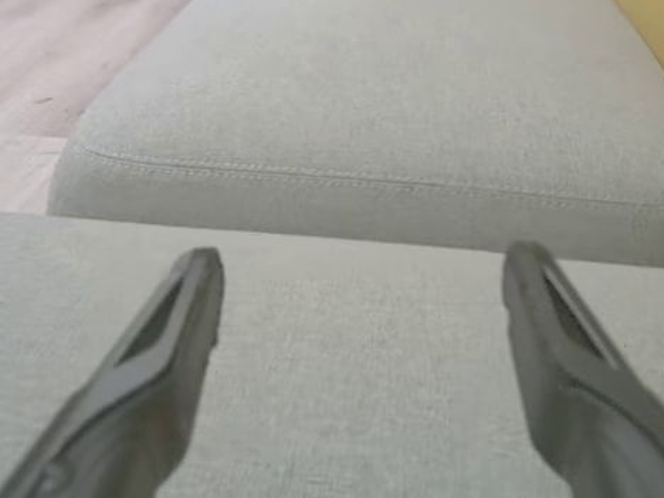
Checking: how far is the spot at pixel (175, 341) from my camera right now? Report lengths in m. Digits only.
0.092
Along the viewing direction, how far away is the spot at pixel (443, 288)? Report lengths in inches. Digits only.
13.8
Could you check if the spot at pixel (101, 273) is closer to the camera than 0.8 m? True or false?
True.
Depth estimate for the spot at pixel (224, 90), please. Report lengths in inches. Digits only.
22.9
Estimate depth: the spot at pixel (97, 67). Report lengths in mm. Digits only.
1533
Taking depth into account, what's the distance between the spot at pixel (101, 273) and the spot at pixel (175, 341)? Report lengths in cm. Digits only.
27.8
